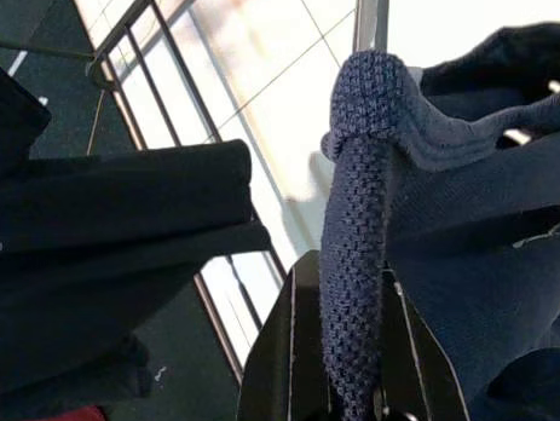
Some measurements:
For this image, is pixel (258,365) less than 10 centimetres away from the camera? yes
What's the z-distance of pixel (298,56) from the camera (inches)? around 39.1 inches
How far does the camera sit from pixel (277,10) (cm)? around 101.9 centimetres
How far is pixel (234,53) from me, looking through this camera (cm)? around 110.9 centimetres
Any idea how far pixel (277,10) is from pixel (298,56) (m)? around 0.115 metres
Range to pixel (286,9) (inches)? around 39.6 inches
